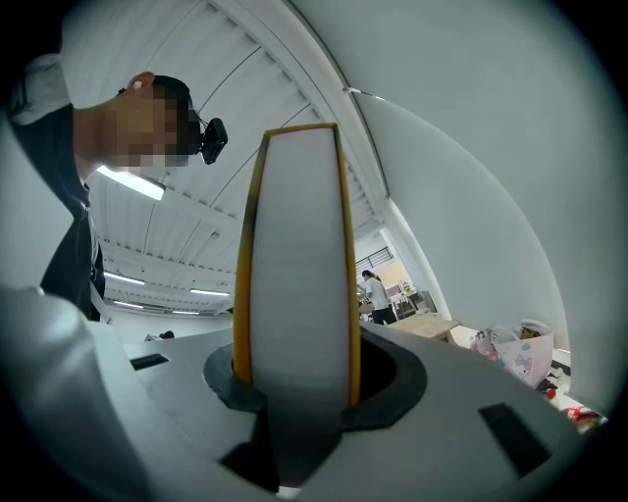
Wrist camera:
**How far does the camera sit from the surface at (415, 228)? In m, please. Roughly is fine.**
Looks like 1.7 m.

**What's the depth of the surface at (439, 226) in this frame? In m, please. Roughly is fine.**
The surface at (439, 226) sits about 1.0 m away.

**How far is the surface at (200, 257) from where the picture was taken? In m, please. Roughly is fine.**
2.7 m or so.

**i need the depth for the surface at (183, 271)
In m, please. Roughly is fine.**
About 2.9 m from the camera.

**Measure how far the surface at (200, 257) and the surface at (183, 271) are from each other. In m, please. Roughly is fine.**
Approximately 0.8 m.

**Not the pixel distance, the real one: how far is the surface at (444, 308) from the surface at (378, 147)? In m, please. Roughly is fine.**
The distance is about 2.1 m.

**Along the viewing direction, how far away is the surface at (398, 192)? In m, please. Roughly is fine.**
Depth: 1.6 m.

